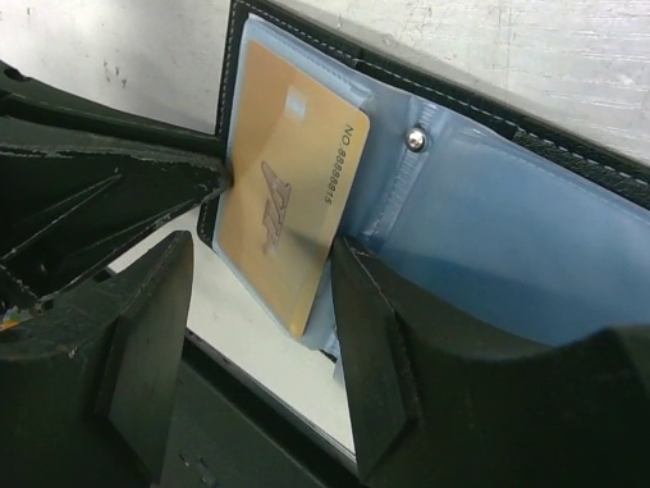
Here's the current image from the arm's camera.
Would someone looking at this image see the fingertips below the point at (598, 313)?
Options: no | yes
no
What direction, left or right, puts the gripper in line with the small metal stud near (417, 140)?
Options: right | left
right
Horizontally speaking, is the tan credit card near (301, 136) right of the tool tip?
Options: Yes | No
Yes
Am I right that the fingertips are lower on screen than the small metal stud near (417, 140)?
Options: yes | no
yes
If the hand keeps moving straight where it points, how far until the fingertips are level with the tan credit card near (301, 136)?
2.1 cm.
